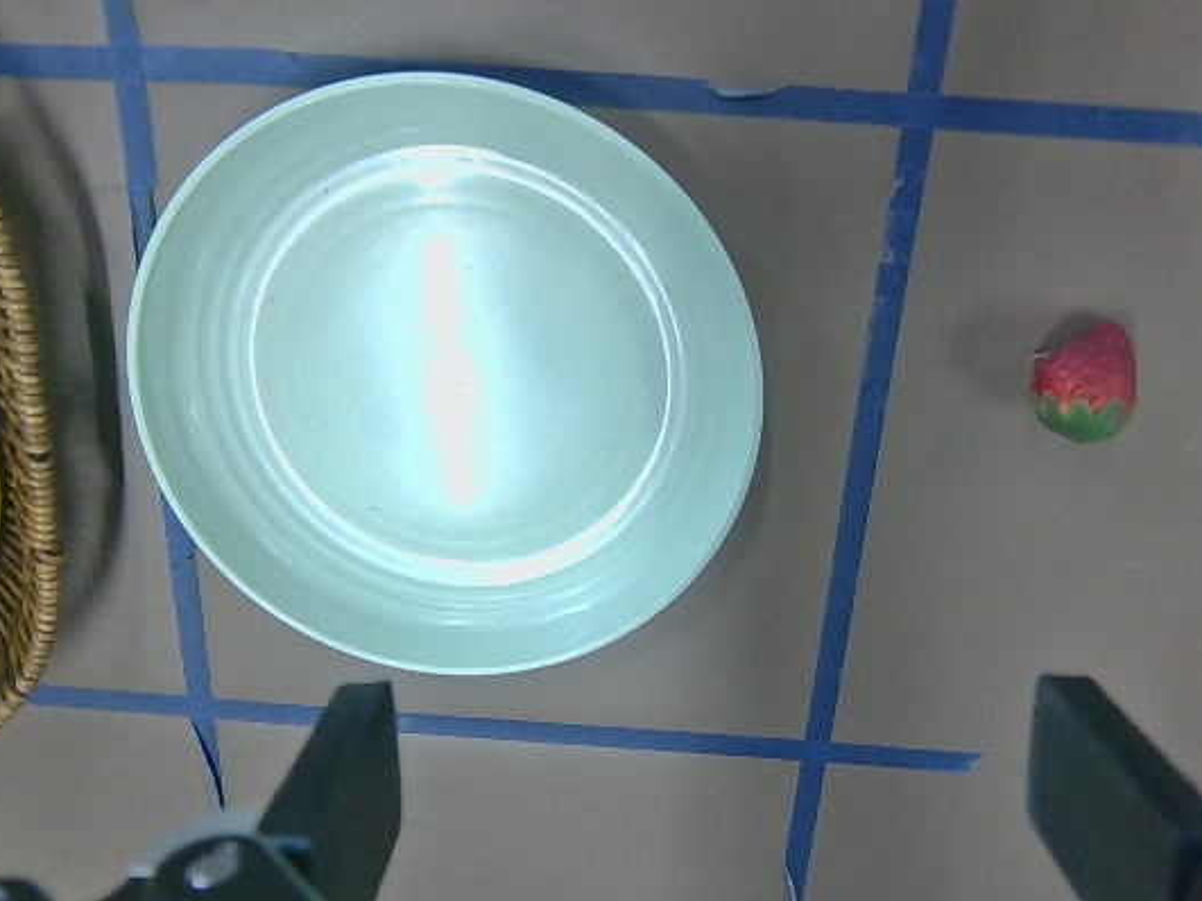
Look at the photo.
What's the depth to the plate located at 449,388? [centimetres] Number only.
34.7
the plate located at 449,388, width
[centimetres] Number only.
19.4
